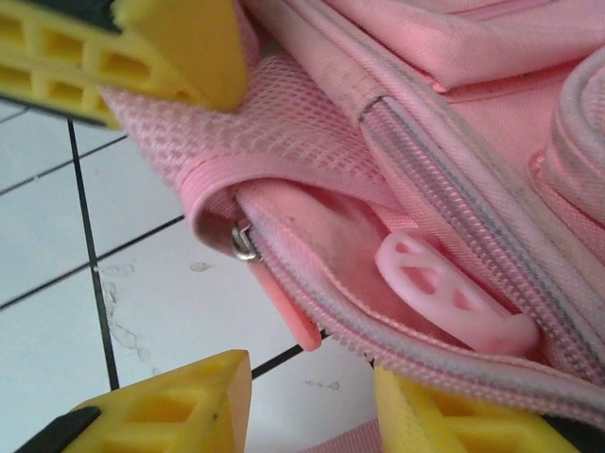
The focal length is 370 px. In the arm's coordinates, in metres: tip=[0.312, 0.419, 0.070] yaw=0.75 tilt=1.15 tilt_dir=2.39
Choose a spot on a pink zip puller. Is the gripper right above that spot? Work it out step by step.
Pink zip puller: pixel (423, 277)
Where the gripper would land: (332, 419)
Offset right in the picture ≈ 0.025 m
Offset up in the picture ≈ 0.007 m
Picture right, in the arm's axes = (cos(yaw), sin(yaw)) = (cos(0.75), sin(0.75)) = (0.732, 0.682)
Picture up, in the arm's axes = (-sin(yaw), cos(yaw)) = (-0.682, 0.732)
Move = offset right * picture right + offset up * picture up = 0.025 * (0.732, 0.682) + 0.007 * (-0.682, 0.732) = (0.014, 0.022) m
Target = tip + move = (0.312, 0.419) + (0.014, 0.022) = (0.326, 0.441) m
Distance to move = sqrt(0.014^2 + 0.022^2) = 0.026 m
Lined up (within 0.02 m)? 0.026 >= 0.02, so no
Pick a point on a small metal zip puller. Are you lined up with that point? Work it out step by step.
Small metal zip puller: pixel (244, 249)
Where the gripper would land: (332, 419)
Offset right in the picture ≈ -0.011 m
Offset up in the picture ≈ 0.017 m
Picture right, in the arm's axes = (cos(yaw), sin(yaw)) = (cos(0.75), sin(0.75)) = (0.732, 0.682)
Picture up, in the arm's axes = (-sin(yaw), cos(yaw)) = (-0.682, 0.732)
Move = offset right * picture right + offset up * picture up = -0.011 * (0.732, 0.682) + 0.017 * (-0.682, 0.732) = (-0.020, 0.005) m
Target = tip + move = (0.312, 0.419) + (-0.020, 0.005) = (0.292, 0.424) m
Distance to move = sqrt((-0.020)^2 + 0.005^2) = 0.021 m
Lined up (within 0.02 m)? 0.021 >= 0.02, so no
